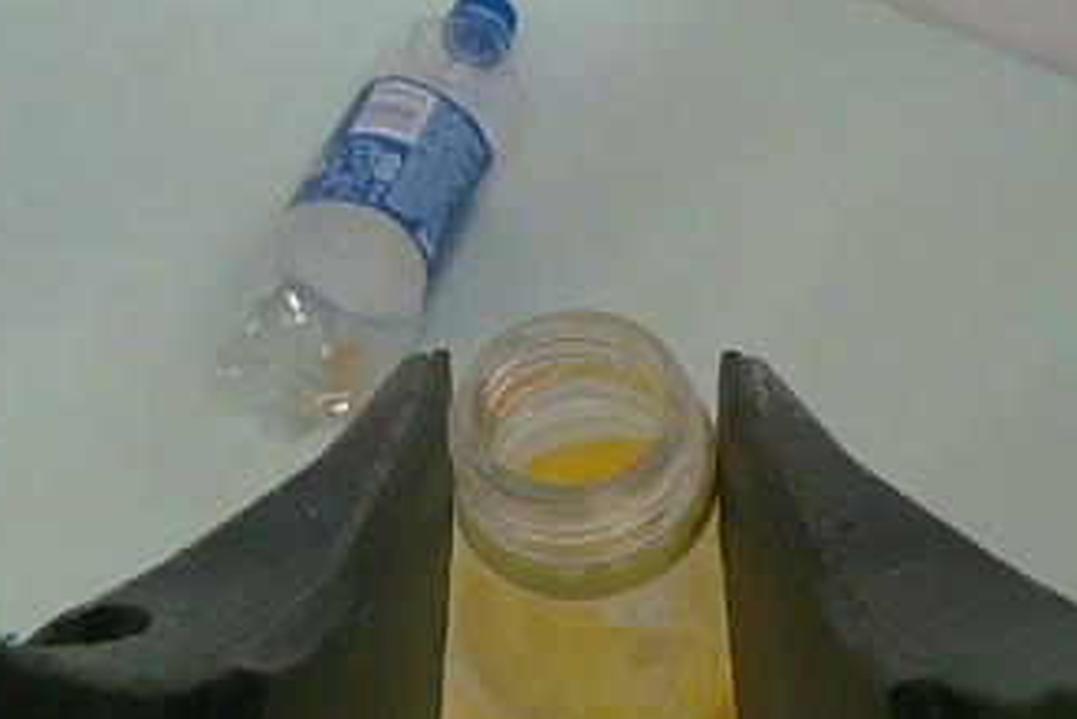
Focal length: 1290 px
So how far away from us is the bottle located at (346,264) in this picture? Reply in plain English. -> I'd say 18.0 inches.
Would you mind estimating how wide the bottle located at (346,264) is? Reply in plain English. -> 2.3 inches or so.
Depth estimate for the blue label, please. Reply in plain English. -> 18.6 inches or so.
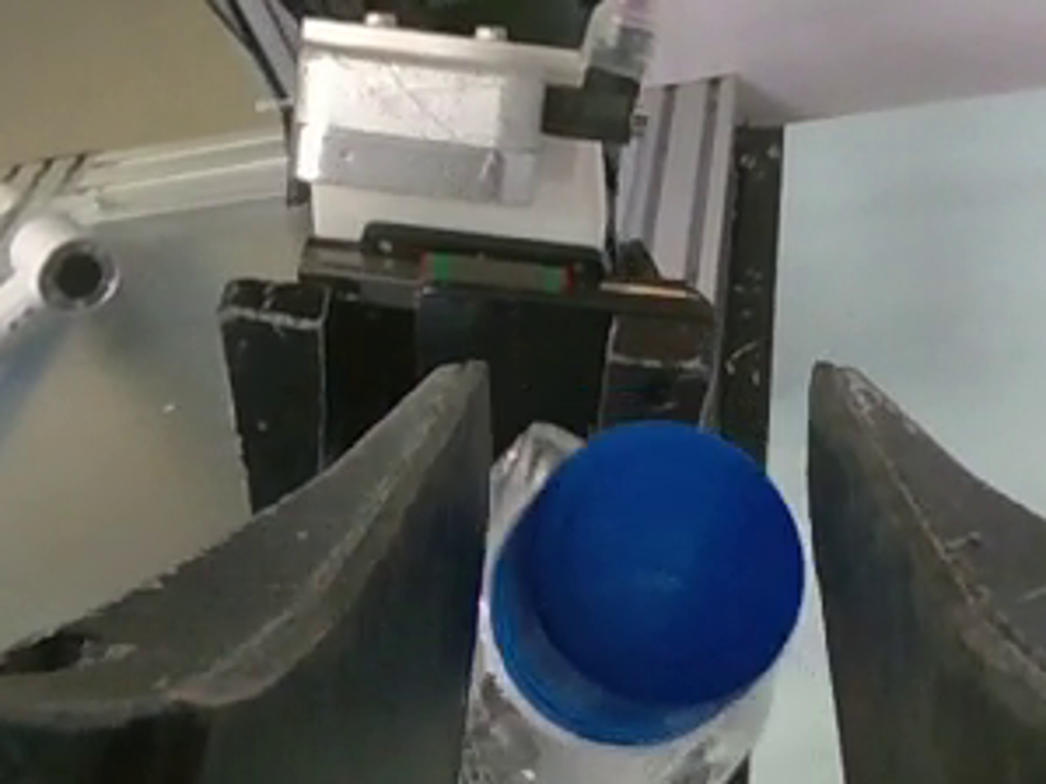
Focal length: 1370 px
So how far away from us is the blue cap in this picture? Reply in plain English. -> I'd say 5.2 inches.
Would you mind estimating how wide the blue cap is? Reply in plain English. -> 1.1 inches or so.
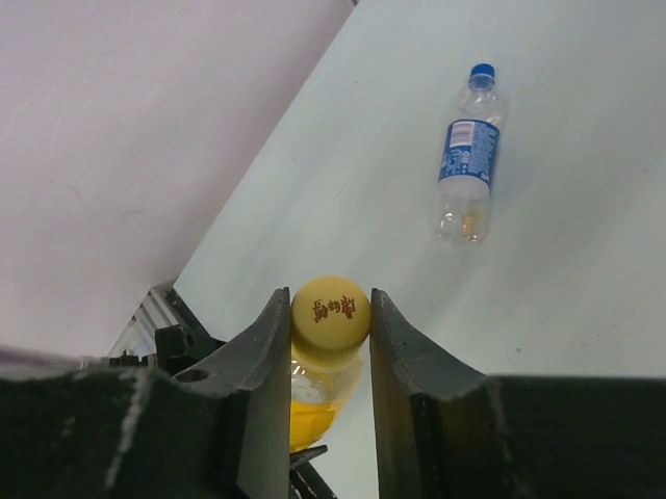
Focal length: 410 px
So how far away from us is the yellow cap in this picture? Reply in plain English. -> I'd say 4.9 inches.
